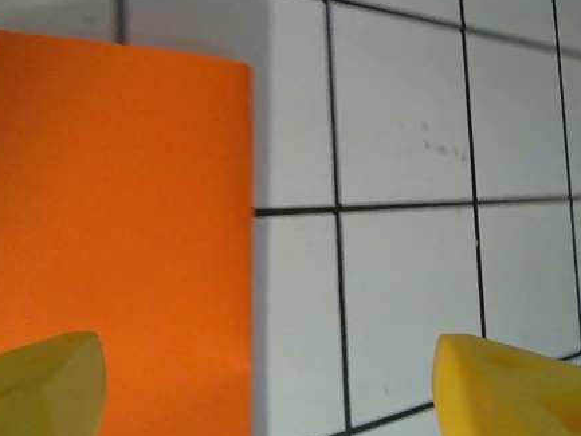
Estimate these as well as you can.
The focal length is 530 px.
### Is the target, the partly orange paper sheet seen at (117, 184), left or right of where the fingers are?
Left for the partly orange paper sheet seen at (117, 184).

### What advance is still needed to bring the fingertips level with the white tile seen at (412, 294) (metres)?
The white tile seen at (412, 294): 0.140 m.

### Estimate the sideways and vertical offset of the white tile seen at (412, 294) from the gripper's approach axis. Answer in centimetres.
The sideways and vertical offset from the gripper's axis to the white tile seen at (412, 294) is 7.4 cm to the right and 10.2 cm down.

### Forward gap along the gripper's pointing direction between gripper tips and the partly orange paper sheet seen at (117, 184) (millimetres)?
Something like 93 mm.

